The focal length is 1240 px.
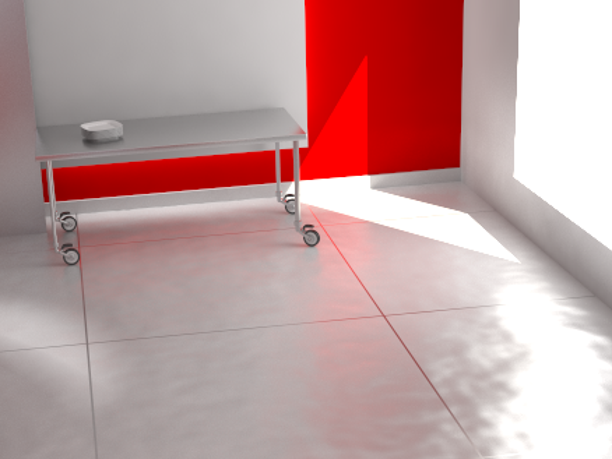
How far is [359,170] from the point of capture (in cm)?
841

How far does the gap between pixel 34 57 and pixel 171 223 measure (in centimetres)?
134

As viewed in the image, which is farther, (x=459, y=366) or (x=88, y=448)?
(x=459, y=366)

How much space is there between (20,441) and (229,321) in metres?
1.51

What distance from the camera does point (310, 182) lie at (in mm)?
8346

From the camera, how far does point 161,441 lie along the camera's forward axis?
507 centimetres

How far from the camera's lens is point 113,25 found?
24.6 feet

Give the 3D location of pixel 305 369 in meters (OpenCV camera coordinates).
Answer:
(0.00, 0.65, 5.73)

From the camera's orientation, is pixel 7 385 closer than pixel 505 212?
Yes

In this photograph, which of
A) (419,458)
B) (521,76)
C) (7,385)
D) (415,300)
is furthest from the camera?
(521,76)

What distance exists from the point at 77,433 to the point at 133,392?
43cm

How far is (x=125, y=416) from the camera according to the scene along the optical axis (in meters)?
5.30

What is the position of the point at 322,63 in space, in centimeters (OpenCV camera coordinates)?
(10, -108, 813)

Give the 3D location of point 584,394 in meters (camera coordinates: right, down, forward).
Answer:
(1.19, 0.71, 5.45)

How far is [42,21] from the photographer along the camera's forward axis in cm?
739

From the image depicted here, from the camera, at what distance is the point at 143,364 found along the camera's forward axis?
580 centimetres

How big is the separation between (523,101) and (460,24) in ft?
3.42

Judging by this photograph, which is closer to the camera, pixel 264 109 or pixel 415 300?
pixel 415 300

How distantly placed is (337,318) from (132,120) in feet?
6.95

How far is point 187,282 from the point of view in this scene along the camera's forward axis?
683cm

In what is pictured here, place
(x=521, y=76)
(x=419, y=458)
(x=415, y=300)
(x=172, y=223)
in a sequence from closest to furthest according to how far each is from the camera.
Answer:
(x=419, y=458), (x=415, y=300), (x=521, y=76), (x=172, y=223)

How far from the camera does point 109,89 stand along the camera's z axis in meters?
7.60

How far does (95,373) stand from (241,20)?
9.17 feet
